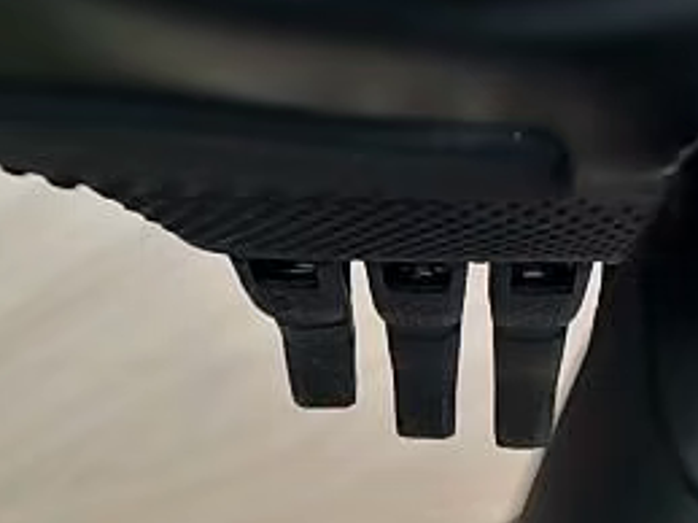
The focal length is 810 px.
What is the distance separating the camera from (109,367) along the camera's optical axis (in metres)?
0.606

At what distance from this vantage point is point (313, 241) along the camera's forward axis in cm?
9.0

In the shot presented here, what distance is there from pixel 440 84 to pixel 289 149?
0.013 m

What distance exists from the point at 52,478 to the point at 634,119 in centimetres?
68.7

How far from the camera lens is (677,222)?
6.0 centimetres

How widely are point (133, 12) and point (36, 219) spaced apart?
56.2 cm

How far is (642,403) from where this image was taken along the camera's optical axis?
0.195 feet

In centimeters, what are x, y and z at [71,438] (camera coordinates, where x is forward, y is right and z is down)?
(64.9, -20.5, 13.5)

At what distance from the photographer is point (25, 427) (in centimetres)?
66.2

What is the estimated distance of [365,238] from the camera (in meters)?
0.086

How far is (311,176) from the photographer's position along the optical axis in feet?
0.209

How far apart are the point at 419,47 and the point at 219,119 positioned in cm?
1.6

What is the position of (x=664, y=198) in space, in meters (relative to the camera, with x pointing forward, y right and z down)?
(0.062, 0.024, -0.005)

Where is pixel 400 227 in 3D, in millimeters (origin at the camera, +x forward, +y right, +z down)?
(82, 5, -3)

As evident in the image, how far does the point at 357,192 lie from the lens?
6.5 centimetres

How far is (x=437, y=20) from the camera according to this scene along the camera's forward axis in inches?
2.01
